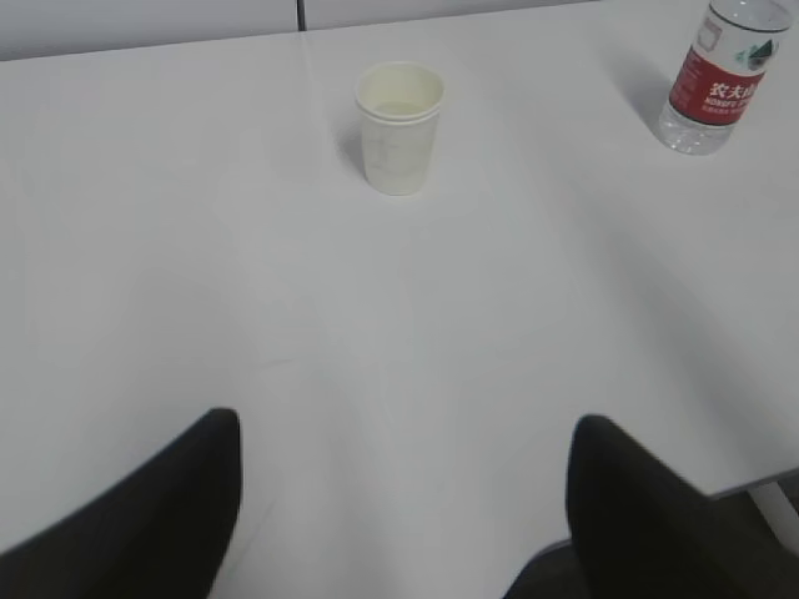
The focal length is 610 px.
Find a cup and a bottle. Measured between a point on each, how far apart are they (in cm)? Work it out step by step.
Cup: at (397, 94), depth ~ 50.0 cm
Bottle: at (742, 31), depth ~ 46.7 cm
Gap in the image plane ~ 26.3 cm
Depth gap = 50.0 - 46.7 = 3.3 cm
Total distance = sqrt(gap in the image plane**2 + depth gap**2) = sqrt(26.3**2 + 3.3**2) = 26.5 cm
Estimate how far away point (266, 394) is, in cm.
38.3
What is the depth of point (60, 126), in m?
0.548
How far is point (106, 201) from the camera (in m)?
0.489
